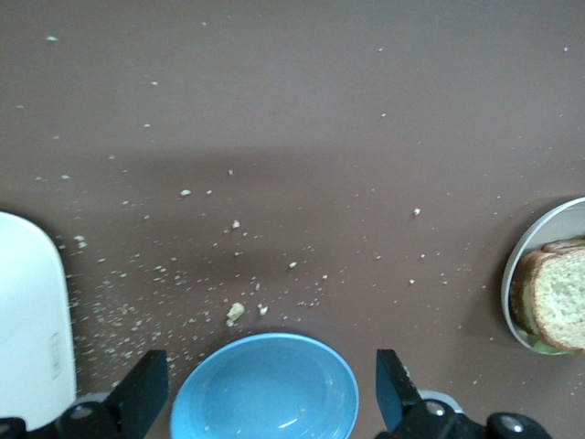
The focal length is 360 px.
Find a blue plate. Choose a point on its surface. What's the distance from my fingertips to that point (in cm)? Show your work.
Where the fingertips would meet: pixel (273, 357), depth ≈ 16.4 cm
Blue plate: pixel (269, 386), depth ≈ 38.3 cm
Ahead = object depth − fingertip depth = 38.3 − 16.4 = 21.9 cm
Right of the fingertips ≈ -1.9 cm
Down from the fingertips ≈ 11.5 cm
Distance = √(ahead² + right² + down²) = √(21.9² + (-1.9)² + 11.5²) = 24.8 cm
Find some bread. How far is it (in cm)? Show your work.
Pixel: (547, 297)
Edges: (547, 244), (547, 343)
Apparent span = 343 − 244 = 99 px
Real span ≈ 11.3 cm
Distance from the camera = focal length × real span / apparent span = 360 × 11.3 / 99 = 41.1 cm
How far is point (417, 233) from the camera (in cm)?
37.6
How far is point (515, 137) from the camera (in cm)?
37.0
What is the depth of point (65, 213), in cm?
30.4
